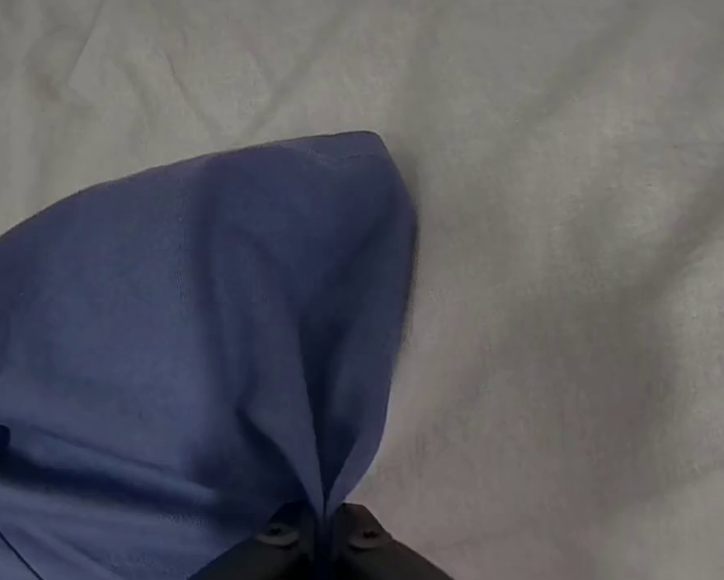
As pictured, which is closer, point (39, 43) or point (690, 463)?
point (690, 463)

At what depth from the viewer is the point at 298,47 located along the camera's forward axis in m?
0.188

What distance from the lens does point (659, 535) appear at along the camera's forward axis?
0.315 feet

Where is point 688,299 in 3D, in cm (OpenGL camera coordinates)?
(10.0, -0.2, -12.2)

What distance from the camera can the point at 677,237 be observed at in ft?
0.431

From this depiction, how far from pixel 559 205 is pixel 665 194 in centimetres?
4.3

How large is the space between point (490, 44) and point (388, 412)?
157 millimetres

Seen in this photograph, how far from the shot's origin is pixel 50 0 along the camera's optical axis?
264 millimetres

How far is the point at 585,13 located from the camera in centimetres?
19.0

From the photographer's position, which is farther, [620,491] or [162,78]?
[162,78]

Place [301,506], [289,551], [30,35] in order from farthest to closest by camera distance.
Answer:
[30,35]
[301,506]
[289,551]

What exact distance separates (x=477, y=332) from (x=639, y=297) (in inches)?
2.03

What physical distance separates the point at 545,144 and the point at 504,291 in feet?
0.198

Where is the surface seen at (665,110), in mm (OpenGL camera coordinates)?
(124, 72, -157)

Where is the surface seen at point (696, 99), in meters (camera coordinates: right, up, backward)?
(0.146, 0.082, -0.161)

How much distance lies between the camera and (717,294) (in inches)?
4.81

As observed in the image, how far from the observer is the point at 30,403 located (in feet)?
0.368

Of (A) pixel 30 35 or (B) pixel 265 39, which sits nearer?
(B) pixel 265 39

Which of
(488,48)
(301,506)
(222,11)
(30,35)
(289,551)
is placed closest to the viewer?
(289,551)

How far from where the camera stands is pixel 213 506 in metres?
0.108

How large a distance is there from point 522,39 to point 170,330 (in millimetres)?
182

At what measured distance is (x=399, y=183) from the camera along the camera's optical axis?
0.458 ft

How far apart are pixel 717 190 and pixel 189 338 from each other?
183 mm
